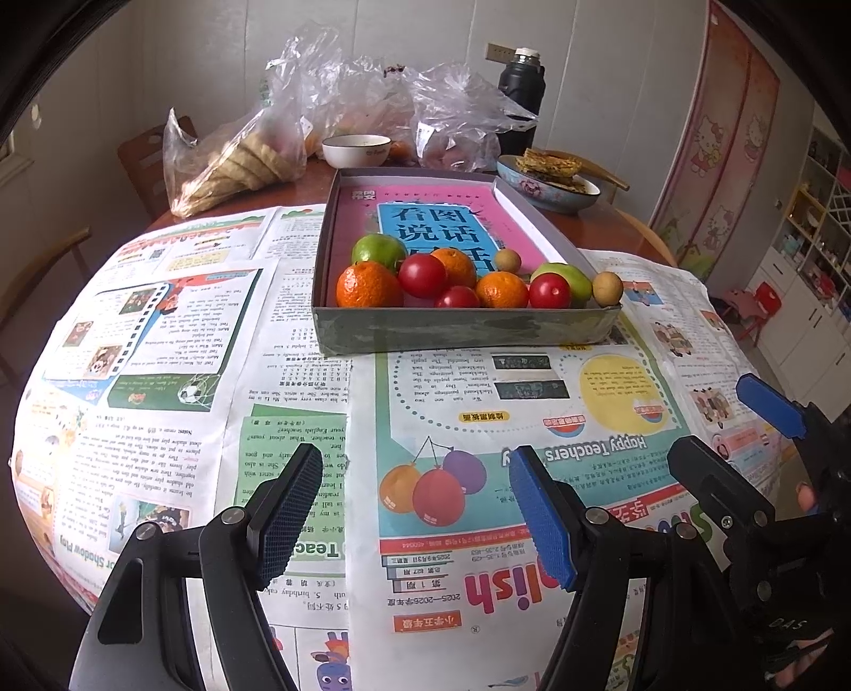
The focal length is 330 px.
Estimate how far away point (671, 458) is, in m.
0.097
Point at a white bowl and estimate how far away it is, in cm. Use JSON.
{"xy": [350, 150], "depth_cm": 41.3}
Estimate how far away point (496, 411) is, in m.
0.195
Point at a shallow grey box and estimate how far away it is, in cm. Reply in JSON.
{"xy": [382, 329], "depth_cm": 19.9}
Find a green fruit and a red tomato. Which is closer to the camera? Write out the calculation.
Green fruit: pixel (379, 248), depth ≈ 21.9 cm
Red tomato: pixel (424, 277), depth ≈ 19.9 cm
Comparison: 19.9 < 21.9
Closer: red tomato
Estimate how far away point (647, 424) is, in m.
0.195
